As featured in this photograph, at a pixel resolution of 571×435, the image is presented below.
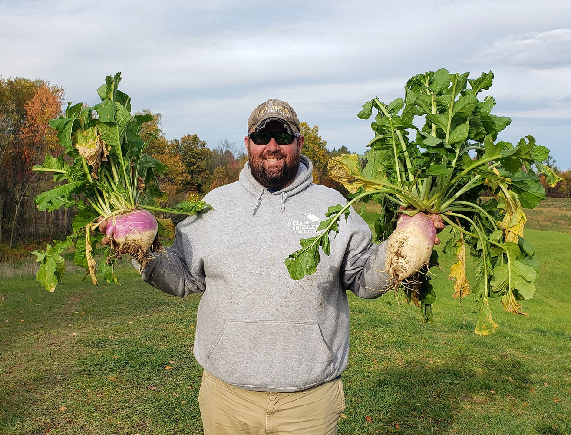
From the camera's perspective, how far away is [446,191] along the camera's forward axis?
304cm

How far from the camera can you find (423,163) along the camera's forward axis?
290 centimetres

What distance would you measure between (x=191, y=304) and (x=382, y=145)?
29.0 feet

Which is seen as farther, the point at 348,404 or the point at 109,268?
the point at 348,404

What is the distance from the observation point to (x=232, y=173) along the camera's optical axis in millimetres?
54113

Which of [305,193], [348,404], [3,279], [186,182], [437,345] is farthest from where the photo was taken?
[186,182]

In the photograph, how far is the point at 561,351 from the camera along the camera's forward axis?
332 inches

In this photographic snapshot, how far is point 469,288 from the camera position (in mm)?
3058

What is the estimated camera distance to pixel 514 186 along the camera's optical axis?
2826mm

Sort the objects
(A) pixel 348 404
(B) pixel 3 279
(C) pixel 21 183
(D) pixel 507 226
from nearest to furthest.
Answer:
(D) pixel 507 226 → (A) pixel 348 404 → (B) pixel 3 279 → (C) pixel 21 183

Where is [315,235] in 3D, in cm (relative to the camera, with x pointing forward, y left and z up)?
(301, -20, -12)

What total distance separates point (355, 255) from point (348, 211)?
0.49 meters

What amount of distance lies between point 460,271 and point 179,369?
17.1 feet

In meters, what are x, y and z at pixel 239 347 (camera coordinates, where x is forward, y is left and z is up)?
(2.98, 0.30, -0.84)

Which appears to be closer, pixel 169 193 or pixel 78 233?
pixel 78 233

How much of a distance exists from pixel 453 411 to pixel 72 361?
18.5 ft

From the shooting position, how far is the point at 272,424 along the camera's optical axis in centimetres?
299

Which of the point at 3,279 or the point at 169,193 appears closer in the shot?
the point at 3,279

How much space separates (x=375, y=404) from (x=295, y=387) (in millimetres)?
3567

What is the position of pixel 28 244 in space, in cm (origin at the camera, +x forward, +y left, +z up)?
(3497, 1945, -202)

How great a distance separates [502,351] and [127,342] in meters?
6.65

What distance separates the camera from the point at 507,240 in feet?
9.30

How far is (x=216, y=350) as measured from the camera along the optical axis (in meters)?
3.05
